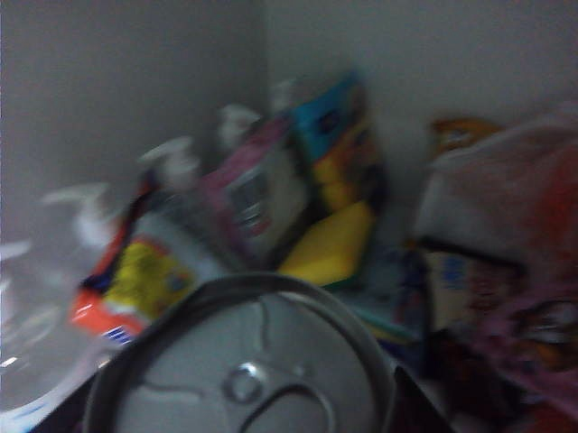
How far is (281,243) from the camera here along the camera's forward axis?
40.1 cm

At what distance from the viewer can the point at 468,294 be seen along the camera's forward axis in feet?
1.101

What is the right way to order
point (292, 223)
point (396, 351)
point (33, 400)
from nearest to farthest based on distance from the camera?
point (33, 400)
point (396, 351)
point (292, 223)

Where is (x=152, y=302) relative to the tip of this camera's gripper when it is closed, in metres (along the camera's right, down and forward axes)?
(-0.075, 0.014, 0.147)

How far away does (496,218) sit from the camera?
0.365 metres

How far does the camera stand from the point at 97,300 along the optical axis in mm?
225

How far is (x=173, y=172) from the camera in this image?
0.333 meters

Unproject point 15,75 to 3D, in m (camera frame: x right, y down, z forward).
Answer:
(-0.174, -0.087, 0.256)

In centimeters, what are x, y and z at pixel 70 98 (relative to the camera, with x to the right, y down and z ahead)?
(-15.8, -8.3, 29.3)

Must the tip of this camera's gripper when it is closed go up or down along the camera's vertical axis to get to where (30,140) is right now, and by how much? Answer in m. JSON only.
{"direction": "up", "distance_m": 0.087}

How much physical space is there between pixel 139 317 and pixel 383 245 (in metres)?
0.244

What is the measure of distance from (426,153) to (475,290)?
0.180 metres

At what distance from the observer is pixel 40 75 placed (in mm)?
270

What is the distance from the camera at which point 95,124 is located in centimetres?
31.3

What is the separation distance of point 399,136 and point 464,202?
0.400ft

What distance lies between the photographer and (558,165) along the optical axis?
0.330 meters

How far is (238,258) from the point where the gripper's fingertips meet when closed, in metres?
0.254

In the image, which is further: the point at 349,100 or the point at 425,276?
the point at 349,100

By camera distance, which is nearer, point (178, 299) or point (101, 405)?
point (101, 405)

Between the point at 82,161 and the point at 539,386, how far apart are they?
335mm

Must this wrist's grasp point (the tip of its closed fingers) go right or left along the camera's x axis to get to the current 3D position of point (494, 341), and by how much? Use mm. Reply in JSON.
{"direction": "right", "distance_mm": 143}

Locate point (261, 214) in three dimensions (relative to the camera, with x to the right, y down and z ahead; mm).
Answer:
(-30, -1, 378)

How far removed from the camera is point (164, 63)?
36.4 cm

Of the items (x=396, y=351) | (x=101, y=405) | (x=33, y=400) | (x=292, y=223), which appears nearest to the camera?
(x=101, y=405)

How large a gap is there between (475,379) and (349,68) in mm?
337

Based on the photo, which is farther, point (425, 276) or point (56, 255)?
point (425, 276)

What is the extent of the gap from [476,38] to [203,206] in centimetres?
28.9
